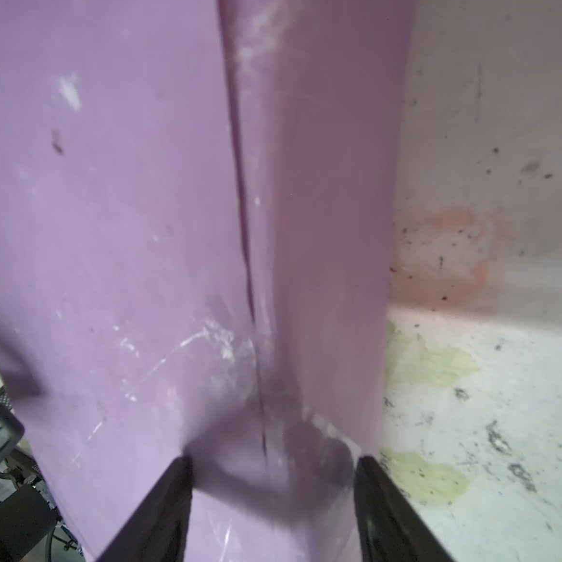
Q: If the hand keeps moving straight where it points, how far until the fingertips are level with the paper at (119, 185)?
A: 0.005 meters
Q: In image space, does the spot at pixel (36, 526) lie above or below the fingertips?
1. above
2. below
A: 2.
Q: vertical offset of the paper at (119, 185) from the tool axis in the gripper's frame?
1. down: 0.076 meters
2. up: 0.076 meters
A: 2.
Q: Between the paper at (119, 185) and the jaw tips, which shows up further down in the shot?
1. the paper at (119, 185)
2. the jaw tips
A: 2.
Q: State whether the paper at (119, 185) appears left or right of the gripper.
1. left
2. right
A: 1.
